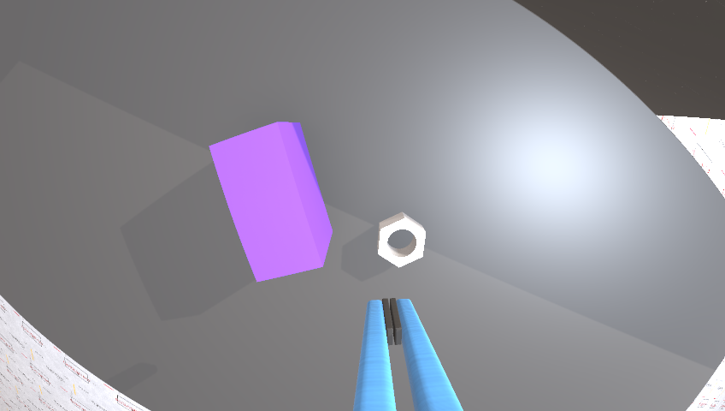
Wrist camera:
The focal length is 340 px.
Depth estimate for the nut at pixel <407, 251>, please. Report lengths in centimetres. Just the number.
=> 25
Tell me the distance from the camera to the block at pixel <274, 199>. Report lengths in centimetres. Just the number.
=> 18
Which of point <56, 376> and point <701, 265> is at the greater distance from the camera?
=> point <56, 376>
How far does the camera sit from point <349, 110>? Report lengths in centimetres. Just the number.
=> 23
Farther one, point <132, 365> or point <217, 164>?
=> point <132, 365>
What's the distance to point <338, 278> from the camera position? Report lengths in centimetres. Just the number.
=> 26
